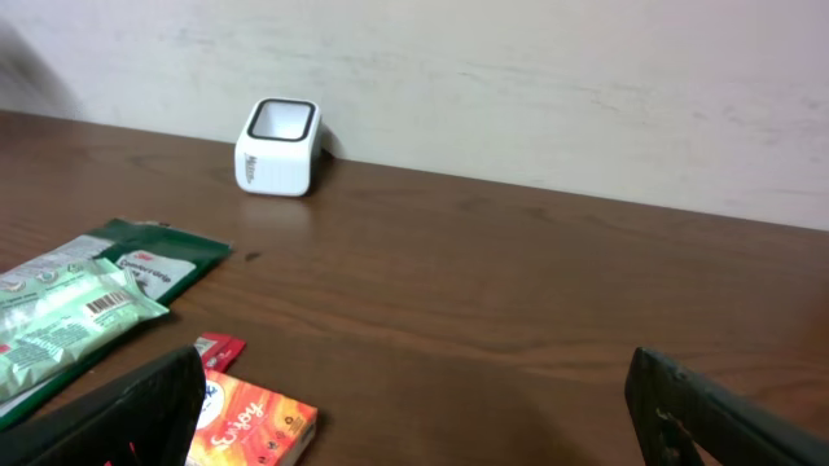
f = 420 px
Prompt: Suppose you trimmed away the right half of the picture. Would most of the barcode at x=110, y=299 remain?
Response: yes

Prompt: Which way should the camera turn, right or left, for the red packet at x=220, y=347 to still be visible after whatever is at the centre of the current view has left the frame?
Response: left

